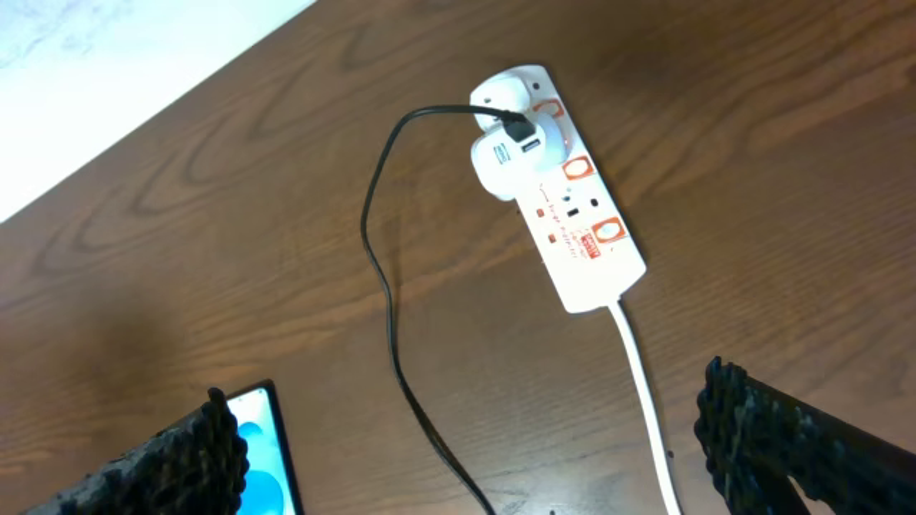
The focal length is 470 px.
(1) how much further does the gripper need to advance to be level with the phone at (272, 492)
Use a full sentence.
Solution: The along-axis distance from the fingertips to the phone at (272, 492) works out to 232 mm.
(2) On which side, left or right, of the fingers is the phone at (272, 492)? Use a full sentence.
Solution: To bring the tool in line with the phone at (272, 492), nudge it left.
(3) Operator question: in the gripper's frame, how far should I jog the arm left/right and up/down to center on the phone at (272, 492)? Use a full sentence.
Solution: In gripper coordinates, pointing the fingers straight at the phone at (272, 492) calls for a shift of 173 mm left and 315 mm down.
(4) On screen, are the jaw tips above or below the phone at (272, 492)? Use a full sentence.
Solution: The jaw tips appear above the phone at (272, 492) in the picture.
